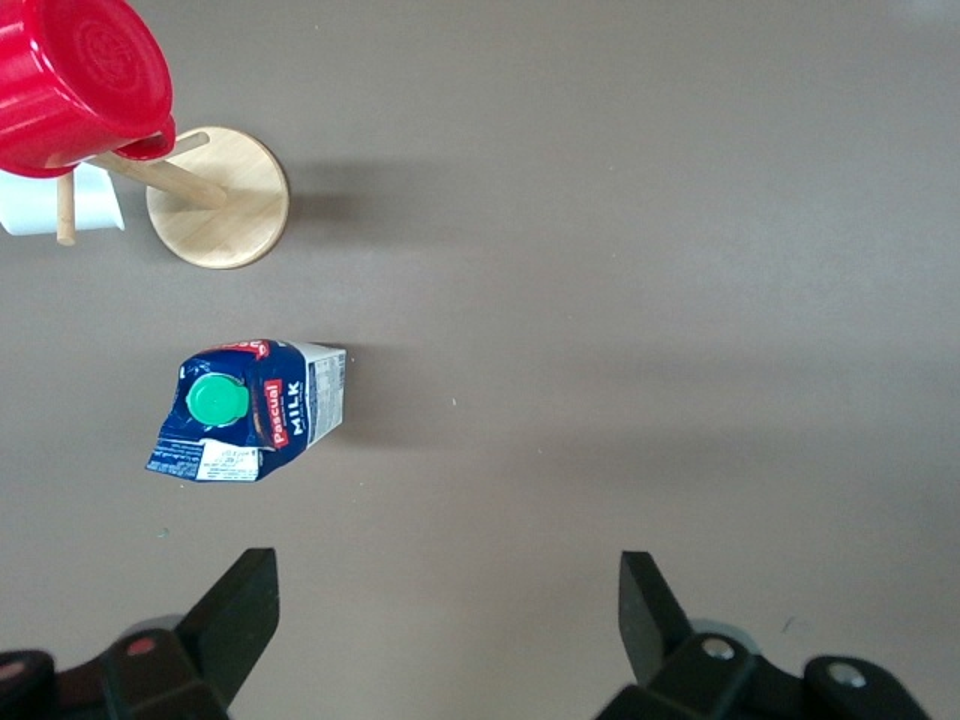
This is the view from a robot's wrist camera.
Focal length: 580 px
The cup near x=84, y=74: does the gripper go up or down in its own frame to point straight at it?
up

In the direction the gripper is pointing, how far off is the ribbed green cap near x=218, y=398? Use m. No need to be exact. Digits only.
0.19

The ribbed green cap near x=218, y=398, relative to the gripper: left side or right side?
left

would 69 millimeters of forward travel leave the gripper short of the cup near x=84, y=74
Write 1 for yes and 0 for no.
1

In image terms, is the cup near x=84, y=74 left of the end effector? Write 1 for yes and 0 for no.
1

